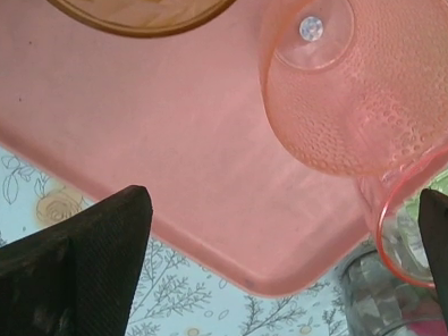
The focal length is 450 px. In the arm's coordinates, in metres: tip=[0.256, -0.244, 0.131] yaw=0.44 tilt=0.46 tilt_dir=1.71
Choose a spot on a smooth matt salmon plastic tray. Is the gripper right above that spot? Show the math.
Smooth matt salmon plastic tray: at (125, 128)
Where the gripper would land: (255, 88)
Gap right in the picture ≈ -0.076 m
Gap up in the picture ≈ -0.021 m
Picture right, in the arm's axes = (cos(yaw), sin(yaw)) = (cos(0.44), sin(0.44)) = (0.905, 0.426)
Picture up, in the arm's axes = (-sin(yaw), cos(yaw)) = (-0.426, 0.905)
Move = gap right * picture right + gap up * picture up = -0.076 * (0.905, 0.426) + (-0.021) * (-0.426, 0.905) = (-0.060, -0.051) m
New position = tip + move = (0.256, -0.244) + (-0.060, -0.051) = (0.196, -0.295) m
Distance to move = sqrt((-0.060)^2 + (-0.051)^2) = 0.079 m
Lined up (within 0.02 m)? 0.079 >= 0.02, so no
